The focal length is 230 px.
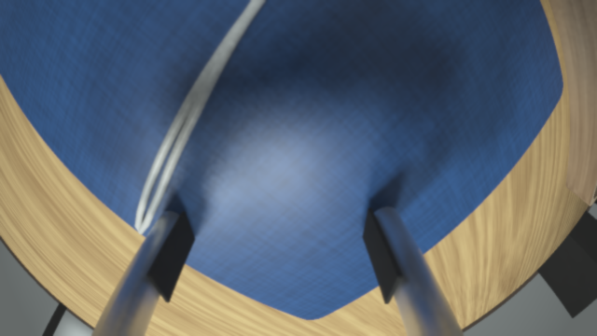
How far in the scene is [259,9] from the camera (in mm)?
49

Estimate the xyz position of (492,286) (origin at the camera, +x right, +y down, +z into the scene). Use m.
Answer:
(0.183, 0.111, 0.137)

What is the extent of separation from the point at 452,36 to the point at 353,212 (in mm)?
70

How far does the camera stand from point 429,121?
0.065 meters

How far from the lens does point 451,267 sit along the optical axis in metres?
0.106

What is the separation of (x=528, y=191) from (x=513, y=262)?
0.309 ft

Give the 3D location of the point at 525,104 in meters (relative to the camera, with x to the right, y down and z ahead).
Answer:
(0.102, -0.029, 0.063)

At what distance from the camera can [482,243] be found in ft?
0.330

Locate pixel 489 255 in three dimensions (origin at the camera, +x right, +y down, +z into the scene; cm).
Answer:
(13.0, 6.0, 10.9)

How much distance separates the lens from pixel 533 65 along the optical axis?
0.180ft

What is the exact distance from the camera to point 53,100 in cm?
5.0

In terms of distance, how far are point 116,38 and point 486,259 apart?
8.81 inches

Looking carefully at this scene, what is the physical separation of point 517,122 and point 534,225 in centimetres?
11.6

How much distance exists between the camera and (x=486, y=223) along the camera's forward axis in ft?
0.305

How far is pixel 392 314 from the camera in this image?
124 millimetres

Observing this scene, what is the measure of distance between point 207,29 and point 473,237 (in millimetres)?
151

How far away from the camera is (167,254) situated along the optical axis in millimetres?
58

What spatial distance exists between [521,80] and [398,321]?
170 mm
